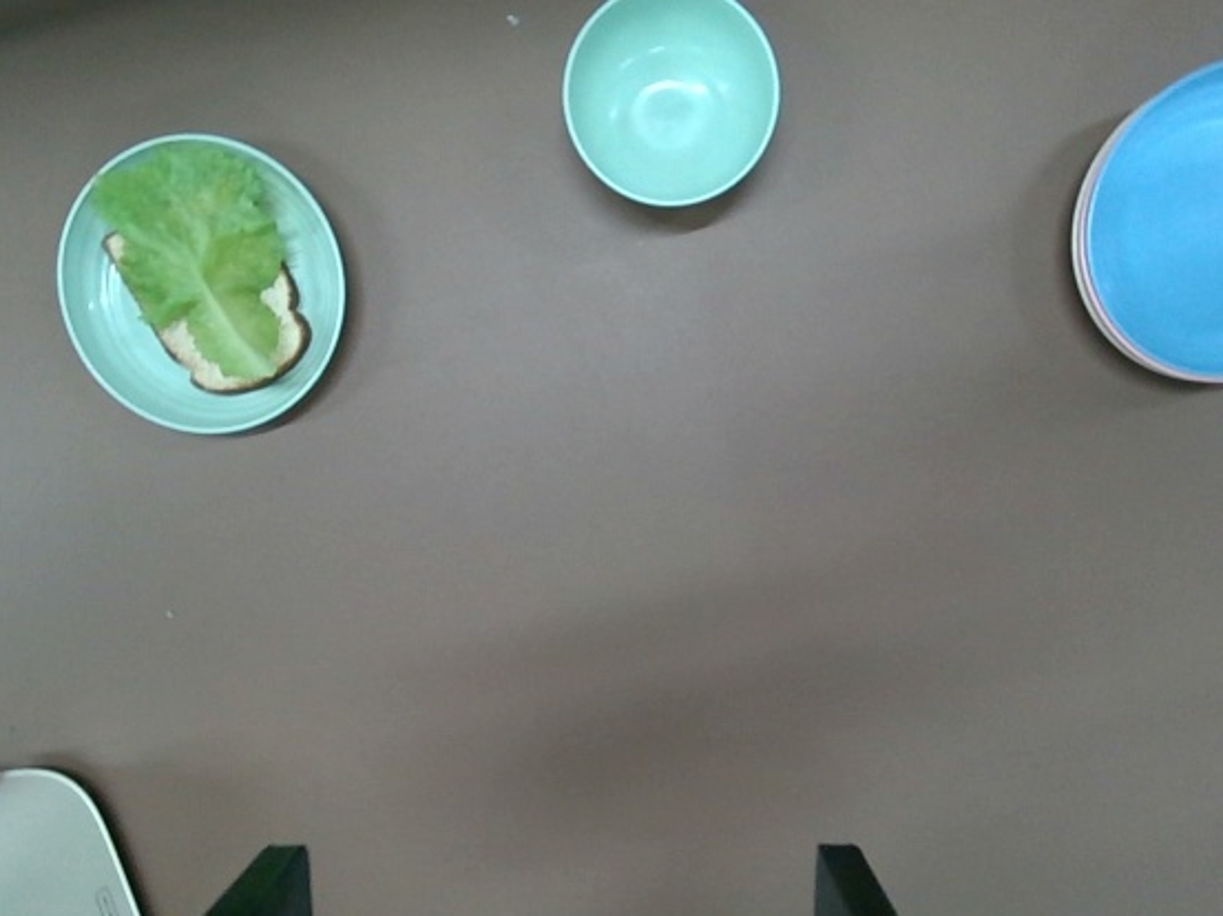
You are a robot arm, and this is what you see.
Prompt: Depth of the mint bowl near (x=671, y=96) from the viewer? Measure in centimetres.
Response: Approx. 56.7 cm.

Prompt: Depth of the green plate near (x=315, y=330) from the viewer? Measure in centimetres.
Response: Approx. 60.2 cm.

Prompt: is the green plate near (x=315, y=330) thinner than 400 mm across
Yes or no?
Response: Yes.

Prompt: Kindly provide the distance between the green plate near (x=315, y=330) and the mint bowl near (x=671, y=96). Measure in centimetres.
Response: Approx. 29.1 cm.

